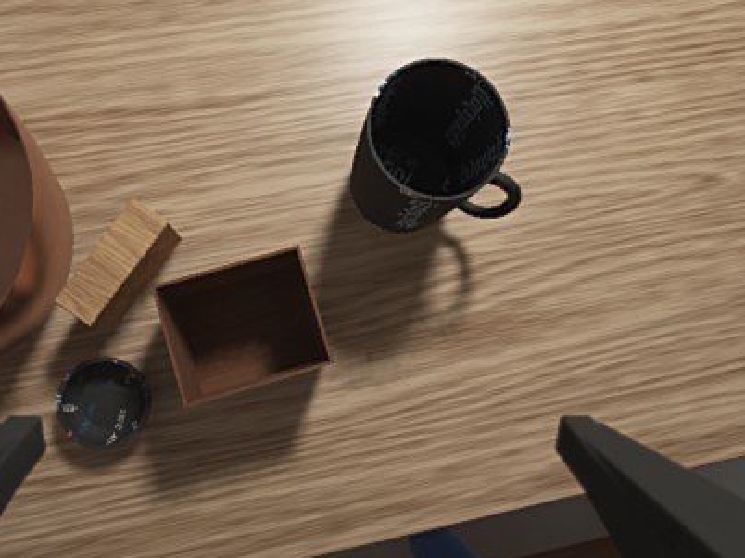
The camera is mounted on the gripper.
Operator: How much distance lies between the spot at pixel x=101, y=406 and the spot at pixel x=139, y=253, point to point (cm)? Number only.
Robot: 13.4
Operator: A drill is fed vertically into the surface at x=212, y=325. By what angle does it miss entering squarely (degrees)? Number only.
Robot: 0
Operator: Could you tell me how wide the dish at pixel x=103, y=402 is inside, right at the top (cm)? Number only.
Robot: 6.3
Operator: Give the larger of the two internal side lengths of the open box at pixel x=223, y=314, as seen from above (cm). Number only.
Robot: 10.0
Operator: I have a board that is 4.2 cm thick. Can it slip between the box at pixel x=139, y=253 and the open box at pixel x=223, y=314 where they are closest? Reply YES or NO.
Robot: NO
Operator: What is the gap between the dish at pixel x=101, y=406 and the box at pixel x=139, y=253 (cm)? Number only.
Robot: 2.1
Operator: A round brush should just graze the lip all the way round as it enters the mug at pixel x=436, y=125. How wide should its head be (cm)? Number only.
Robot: 9.0
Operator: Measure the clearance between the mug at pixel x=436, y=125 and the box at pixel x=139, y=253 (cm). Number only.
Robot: 14.3
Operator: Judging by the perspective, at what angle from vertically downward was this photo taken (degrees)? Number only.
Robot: 12
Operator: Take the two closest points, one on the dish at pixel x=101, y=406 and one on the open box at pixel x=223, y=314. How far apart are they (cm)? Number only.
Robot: 3.3
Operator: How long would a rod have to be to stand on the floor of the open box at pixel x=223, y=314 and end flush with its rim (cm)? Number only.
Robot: 7.7
